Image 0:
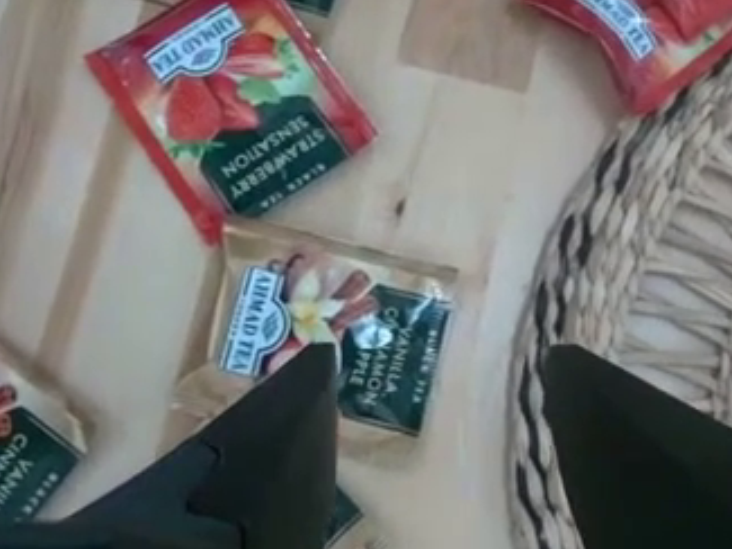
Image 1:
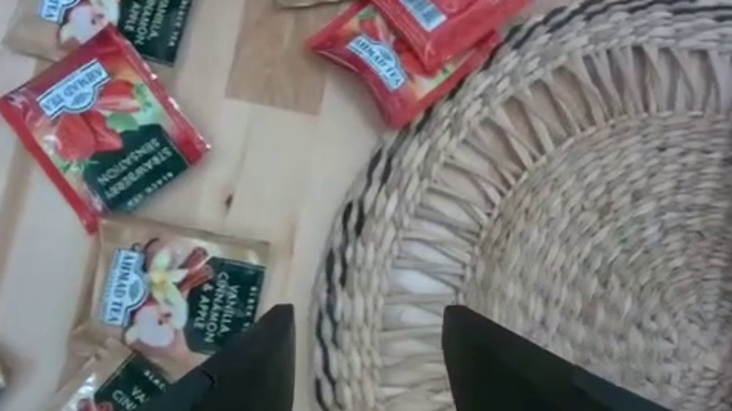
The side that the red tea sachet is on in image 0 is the left.
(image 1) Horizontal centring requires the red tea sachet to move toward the right.
